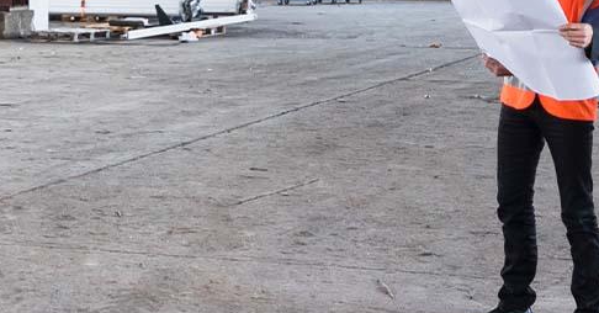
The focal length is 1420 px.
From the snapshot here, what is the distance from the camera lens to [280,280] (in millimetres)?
6255

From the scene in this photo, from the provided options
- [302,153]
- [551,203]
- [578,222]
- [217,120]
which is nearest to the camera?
[578,222]

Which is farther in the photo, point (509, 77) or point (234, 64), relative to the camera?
point (234, 64)

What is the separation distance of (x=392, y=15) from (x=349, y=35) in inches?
237

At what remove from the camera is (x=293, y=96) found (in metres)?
13.7

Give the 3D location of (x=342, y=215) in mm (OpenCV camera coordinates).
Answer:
(231, 319, 7831)

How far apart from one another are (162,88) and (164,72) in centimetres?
179

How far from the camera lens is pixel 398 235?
725 cm

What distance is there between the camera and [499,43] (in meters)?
4.85

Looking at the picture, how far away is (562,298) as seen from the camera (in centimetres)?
597

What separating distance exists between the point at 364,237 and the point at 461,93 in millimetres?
7088

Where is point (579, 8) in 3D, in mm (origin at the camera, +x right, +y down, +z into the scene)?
(1009, -536, 5144)

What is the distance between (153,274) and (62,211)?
5.35ft

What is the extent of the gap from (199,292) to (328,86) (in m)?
8.82

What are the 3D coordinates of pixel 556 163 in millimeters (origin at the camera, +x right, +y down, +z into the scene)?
(948, 23, 5309)

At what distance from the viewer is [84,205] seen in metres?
8.00

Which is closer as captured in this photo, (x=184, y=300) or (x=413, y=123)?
(x=184, y=300)

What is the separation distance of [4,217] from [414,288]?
258 cm

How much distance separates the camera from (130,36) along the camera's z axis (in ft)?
69.5

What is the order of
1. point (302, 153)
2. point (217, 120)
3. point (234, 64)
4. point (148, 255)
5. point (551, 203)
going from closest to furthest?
1. point (148, 255)
2. point (551, 203)
3. point (302, 153)
4. point (217, 120)
5. point (234, 64)

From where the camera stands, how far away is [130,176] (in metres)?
8.97

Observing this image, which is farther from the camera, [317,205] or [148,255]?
[317,205]

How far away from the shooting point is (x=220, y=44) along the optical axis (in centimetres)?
2040
